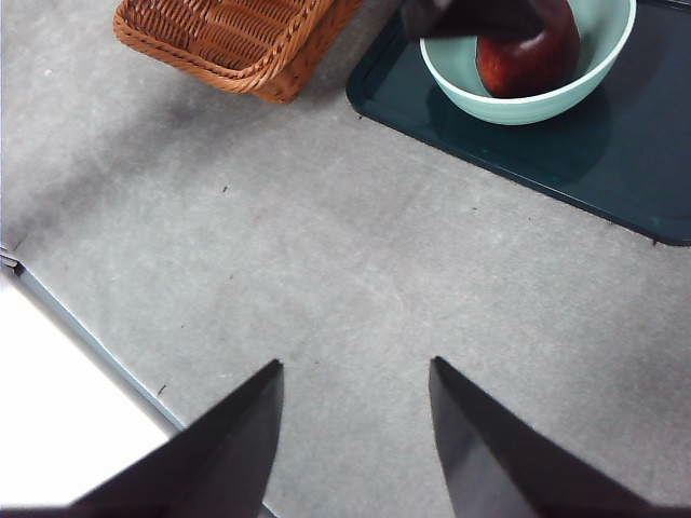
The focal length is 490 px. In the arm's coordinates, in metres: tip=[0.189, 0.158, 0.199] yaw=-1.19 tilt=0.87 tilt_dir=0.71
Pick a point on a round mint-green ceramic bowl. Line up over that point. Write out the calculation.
Round mint-green ceramic bowl: at (603, 21)
Going straight down, the gripper lands at: (465, 435)
Error right in the picture ≈ 0.107 m
Error up in the picture ≈ 0.225 m
Picture right, in the arm's axes = (cos(yaw), sin(yaw)) = (cos(-1.19), sin(-1.19)) = (0.372, -0.928)
Picture up, in the arm's axes = (-sin(yaw), cos(yaw)) = (0.928, 0.372)
Move = error right × picture right + error up × picture up = 0.107 × (0.372, -0.928) + 0.225 × (0.928, 0.372) = (0.249, -0.016) m
New position = tip + move = (0.189, 0.158) + (0.249, -0.016) = (0.438, 0.142) m
Length of the move = √(0.249² + (-0.016)²) = 0.250 m
Lined up before the move (within 0.02 m)? 0.250 ≥ 0.02, so no
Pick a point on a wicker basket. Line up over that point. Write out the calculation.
Wicker basket: at (272, 64)
Going straight down, the gripper lands at: (465, 435)
Error right in the picture ≈ -0.098 m
Error up in the picture ≈ 0.236 m
Picture right, in the arm's axes = (cos(yaw), sin(yaw)) = (cos(-1.19), sin(-1.19)) = (0.372, -0.928)
Picture up, in the arm's axes = (-sin(yaw), cos(yaw)) = (0.928, 0.372)
Move = error right × picture right + error up × picture up = -0.098 × (0.372, -0.928) + 0.236 × (0.928, 0.372) = (0.183, 0.179) m
New position = tip + move = (0.189, 0.158) + (0.183, 0.179) = (0.372, 0.337) m
Length of the move = √(0.183² + 0.179²) = 0.256 m
Lined up before the move (within 0.02 m)? 0.256 ≥ 0.02, so no
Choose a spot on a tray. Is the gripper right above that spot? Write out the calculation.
Tray: at (612, 157)
Going straight down, the gripper lands at: (465, 435)
Error right in the picture ≈ 0.104 m
Error up in the picture ≈ 0.158 m
Picture right, in the arm's axes = (cos(yaw), sin(yaw)) = (cos(-1.19), sin(-1.19)) = (0.372, -0.928)
Picture up, in the arm's axes = (-sin(yaw), cos(yaw)) = (0.928, 0.372)
Move = error right × picture right + error up × picture up = 0.104 × (0.372, -0.928) + 0.158 × (0.928, 0.372) = (0.185, -0.038) m
New position = tip + move = (0.189, 0.158) + (0.185, -0.038) = (0.374, 0.120) m
Length of the move = √(0.185² + (-0.038)²) = 0.189 m
Lined up (within 0.02 m)? 0.189 ≥ 0.02, so no
